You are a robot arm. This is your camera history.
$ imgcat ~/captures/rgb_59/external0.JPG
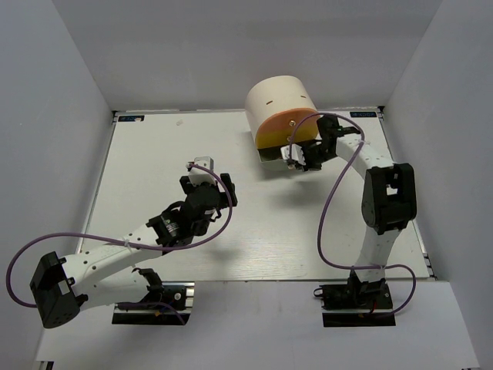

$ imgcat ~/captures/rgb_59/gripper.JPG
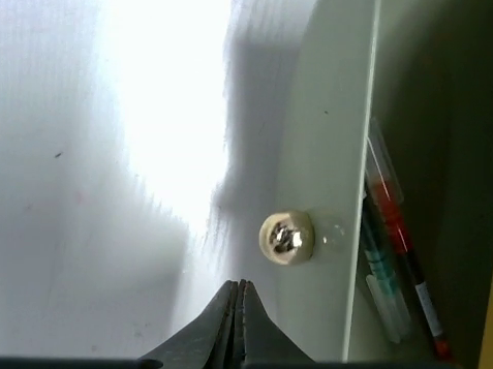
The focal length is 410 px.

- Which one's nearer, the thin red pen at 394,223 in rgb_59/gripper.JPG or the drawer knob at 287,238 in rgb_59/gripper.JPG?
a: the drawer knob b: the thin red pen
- a
